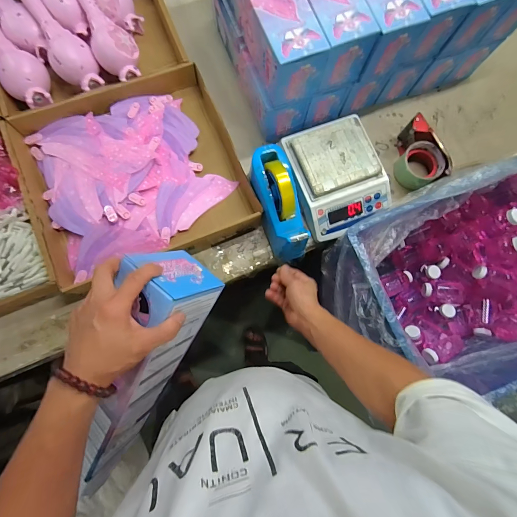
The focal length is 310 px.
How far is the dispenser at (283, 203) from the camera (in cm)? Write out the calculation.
Edge pixels: (261, 146), (295, 259)
Real size ≈ 22.5 cm
Apparent size = √((295 - 261)² + (259 - 146)²) = 118 px
Depth = focal length · real size / apparent size = 310 · 22.5 / 118 = 59.1 cm
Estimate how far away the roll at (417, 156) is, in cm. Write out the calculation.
Edge pixels: (394, 178), (440, 152)
Real size ≈ 11.1 cm
Apparent size = √((440 - 394)² + (178 - 152)²) = 53 px
Depth = focal length · real size / apparent size = 310 · 11.1 / 53 = 64.9 cm
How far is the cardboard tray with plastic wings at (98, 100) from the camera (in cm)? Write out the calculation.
Edge pixels: (28, 209), (230, 136)
Real size ≈ 43.5 cm
Apparent size = √((230 - 28)² + (209 - 136)²) = 215 px
Depth = focal length · real size / apparent size = 310 · 43.5 / 215 = 62.7 cm
